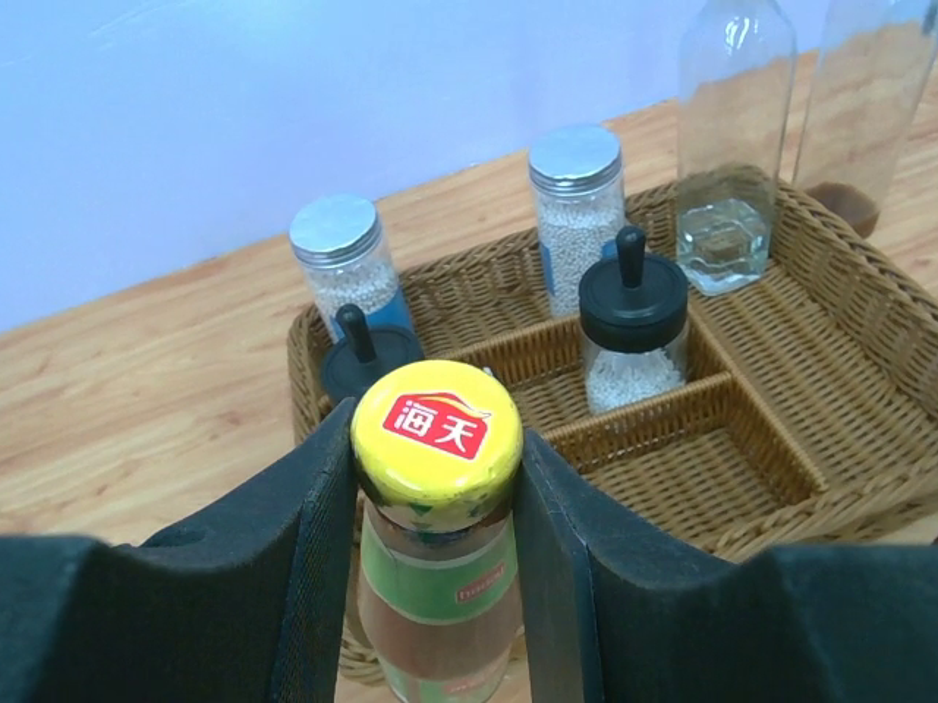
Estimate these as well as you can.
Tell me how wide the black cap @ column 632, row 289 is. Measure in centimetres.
Around 6.3 centimetres across.

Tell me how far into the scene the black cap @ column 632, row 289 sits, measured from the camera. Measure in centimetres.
I'd estimate 35.7 centimetres.

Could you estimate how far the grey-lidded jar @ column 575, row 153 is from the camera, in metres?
About 0.389 metres.

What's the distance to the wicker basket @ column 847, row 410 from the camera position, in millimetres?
It's roughly 401 millimetres from the lens.

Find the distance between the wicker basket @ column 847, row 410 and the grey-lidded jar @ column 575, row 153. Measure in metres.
Close to 0.239 metres.

